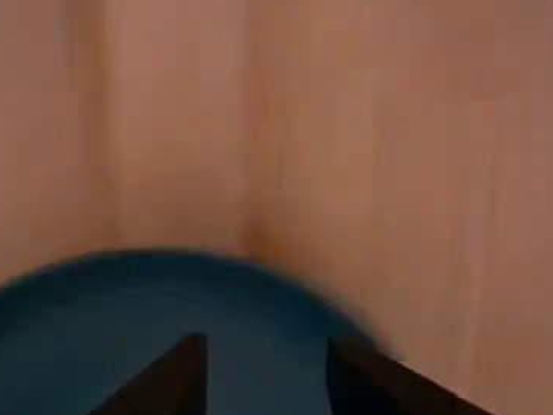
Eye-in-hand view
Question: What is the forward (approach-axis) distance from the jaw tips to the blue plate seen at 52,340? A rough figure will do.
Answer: Around 6 cm.

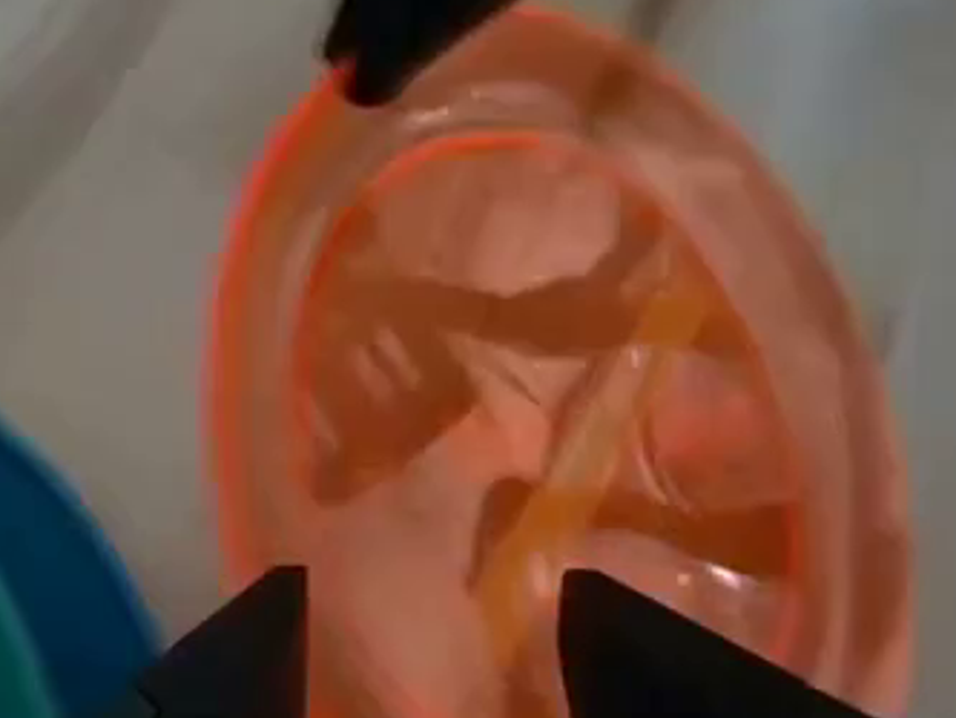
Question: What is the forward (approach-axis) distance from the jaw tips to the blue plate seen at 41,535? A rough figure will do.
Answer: Around 5 cm.

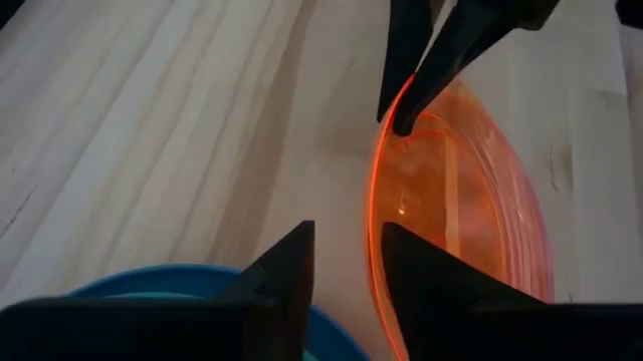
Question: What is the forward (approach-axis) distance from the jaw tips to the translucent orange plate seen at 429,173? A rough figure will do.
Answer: Around 5 cm.

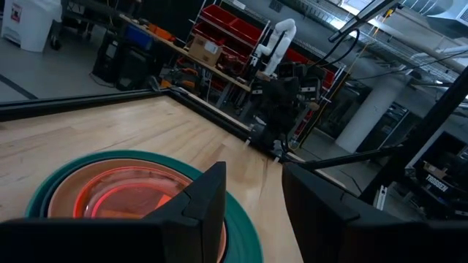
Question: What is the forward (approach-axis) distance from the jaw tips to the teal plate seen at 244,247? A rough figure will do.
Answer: Around 14 cm.

